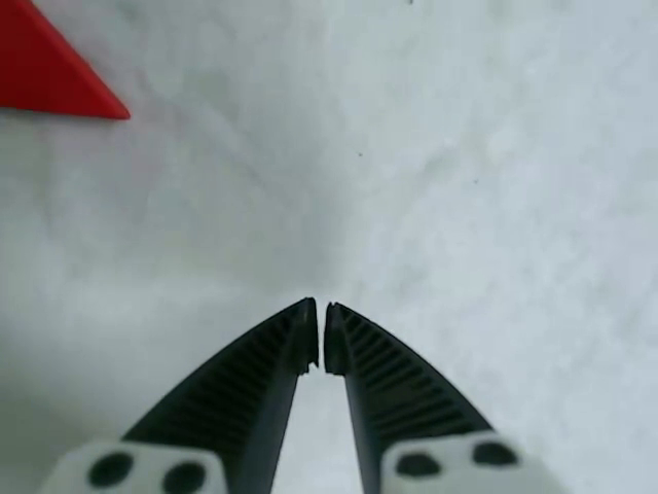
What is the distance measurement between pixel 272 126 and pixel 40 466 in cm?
12.7

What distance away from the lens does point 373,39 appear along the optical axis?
116 mm

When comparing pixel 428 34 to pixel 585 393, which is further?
pixel 585 393

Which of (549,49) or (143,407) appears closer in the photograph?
(549,49)

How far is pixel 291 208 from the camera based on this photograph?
12.6cm

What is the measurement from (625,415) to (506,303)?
2.32 inches

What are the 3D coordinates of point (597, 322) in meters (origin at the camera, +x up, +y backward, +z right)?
(-0.023, -0.141, 0.078)

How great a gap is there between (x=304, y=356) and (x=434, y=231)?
0.05 meters

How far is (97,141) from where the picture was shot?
11.9 cm

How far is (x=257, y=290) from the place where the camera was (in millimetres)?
132

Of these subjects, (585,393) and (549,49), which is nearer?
(549,49)

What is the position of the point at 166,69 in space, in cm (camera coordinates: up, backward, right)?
(4.4, -11.5, -4.3)

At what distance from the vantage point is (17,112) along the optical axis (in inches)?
4.57

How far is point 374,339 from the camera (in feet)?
0.36

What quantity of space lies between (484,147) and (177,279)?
9.2cm

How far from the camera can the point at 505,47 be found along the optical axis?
0.389 ft

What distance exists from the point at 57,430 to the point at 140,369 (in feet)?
0.11

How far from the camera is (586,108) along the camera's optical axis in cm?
12.4

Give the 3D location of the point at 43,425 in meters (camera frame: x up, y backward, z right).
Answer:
(-0.054, -0.139, -0.089)

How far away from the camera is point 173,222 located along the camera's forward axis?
0.12 m
